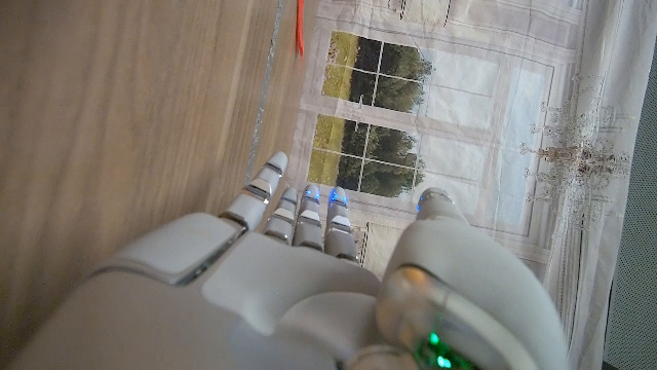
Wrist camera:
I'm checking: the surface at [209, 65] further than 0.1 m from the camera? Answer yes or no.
yes
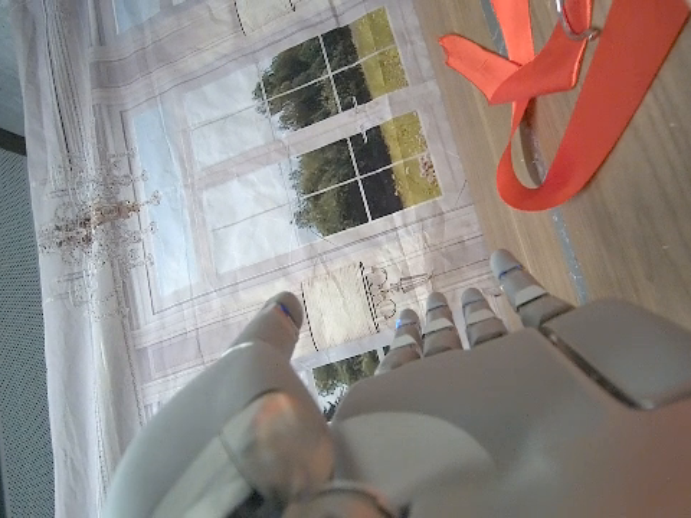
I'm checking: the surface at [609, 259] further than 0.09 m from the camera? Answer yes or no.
yes
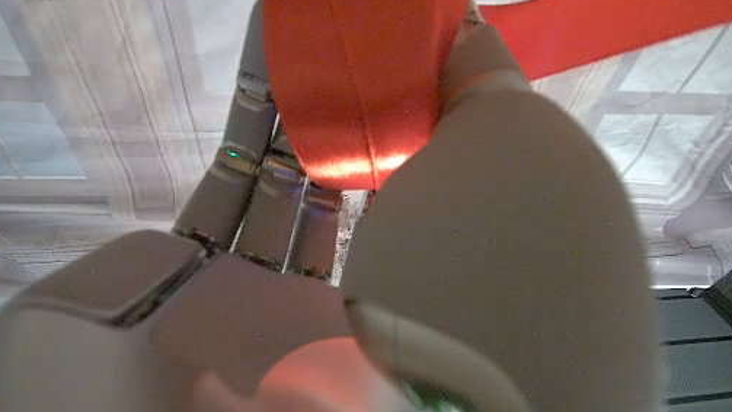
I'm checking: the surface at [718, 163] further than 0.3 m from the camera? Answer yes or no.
yes
